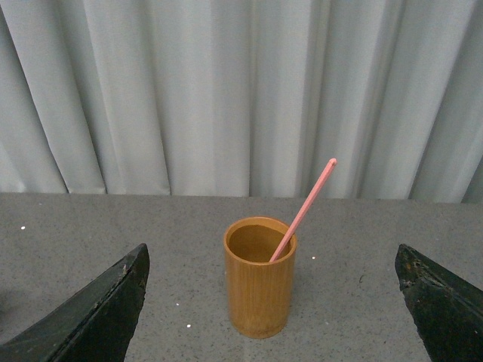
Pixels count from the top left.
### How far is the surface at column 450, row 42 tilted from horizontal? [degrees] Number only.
89

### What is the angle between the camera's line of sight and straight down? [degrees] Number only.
60

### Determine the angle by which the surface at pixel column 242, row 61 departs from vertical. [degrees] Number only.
2

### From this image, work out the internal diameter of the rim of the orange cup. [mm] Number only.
75

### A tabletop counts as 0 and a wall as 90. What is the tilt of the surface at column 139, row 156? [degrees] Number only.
86

